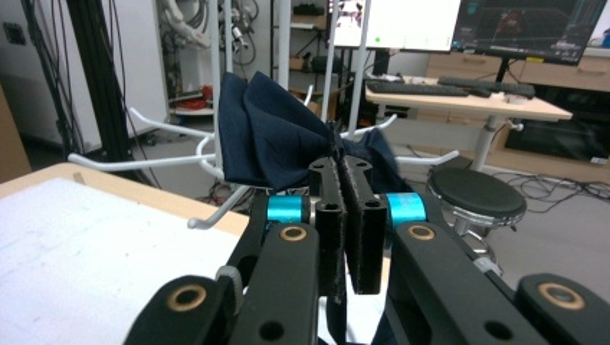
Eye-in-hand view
Question: What distance separates the spot at pixel (197, 65) from the camera? Answer in a sentence.
Answer: The camera depth at the spot at pixel (197, 65) is 2.726 metres.

Question: What's the depth to the spot at pixel (102, 247)? Answer in a sentence.
Answer: In this image, the depth of the spot at pixel (102, 247) is roughly 0.397 metres.

Question: Estimate how far from the lens the spot at pixel (232, 167) is. Answer in a sentence.
Answer: The camera depth at the spot at pixel (232, 167) is 0.126 metres.

Question: How much farther away does the spot at pixel (553, 236) sit than the spot at pixel (512, 197)? Answer in a sentence.
Answer: Relative to the spot at pixel (512, 197), the spot at pixel (553, 236) is further back by 0.588 metres.

Question: Out of the spot at pixel (330, 207) and the spot at pixel (156, 85), which one is the farther away? Answer in a sentence.
Answer: Comparing the spot at pixel (330, 207) with the spot at pixel (156, 85), the object at greater depth is the spot at pixel (156, 85).

